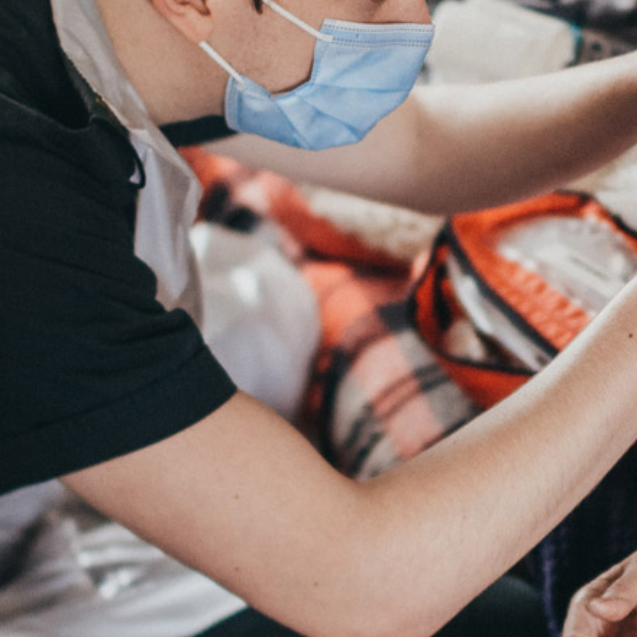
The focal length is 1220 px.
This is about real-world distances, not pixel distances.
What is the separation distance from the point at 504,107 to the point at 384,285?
469 millimetres

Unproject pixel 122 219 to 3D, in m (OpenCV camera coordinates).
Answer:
(-0.17, -0.08, 1.05)

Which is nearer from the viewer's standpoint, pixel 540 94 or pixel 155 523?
pixel 155 523

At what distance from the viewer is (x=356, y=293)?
173 centimetres

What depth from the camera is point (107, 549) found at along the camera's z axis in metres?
1.29

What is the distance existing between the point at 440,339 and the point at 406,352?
0.08 m

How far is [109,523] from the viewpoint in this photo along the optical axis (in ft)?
4.39

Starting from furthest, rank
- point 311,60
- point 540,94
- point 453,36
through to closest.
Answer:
point 453,36
point 540,94
point 311,60

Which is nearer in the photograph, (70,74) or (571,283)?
(70,74)

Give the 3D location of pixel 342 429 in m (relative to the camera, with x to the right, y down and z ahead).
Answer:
(0.03, 0.14, 1.55)

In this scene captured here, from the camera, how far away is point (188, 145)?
128 cm

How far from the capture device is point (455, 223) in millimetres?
1517

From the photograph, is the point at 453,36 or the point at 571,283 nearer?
the point at 571,283

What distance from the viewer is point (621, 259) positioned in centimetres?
145

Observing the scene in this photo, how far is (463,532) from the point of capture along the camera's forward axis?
3.03 feet

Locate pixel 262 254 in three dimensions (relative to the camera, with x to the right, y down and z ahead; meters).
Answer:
(-0.08, -0.09, 1.73)

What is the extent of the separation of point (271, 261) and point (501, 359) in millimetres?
416

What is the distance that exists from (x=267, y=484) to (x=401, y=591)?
13cm

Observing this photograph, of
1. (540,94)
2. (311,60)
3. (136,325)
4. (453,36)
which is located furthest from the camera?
(453,36)

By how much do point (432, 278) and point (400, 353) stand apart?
107 mm

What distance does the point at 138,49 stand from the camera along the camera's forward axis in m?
1.11

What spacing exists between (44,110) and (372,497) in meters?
0.44

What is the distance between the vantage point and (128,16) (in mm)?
1090
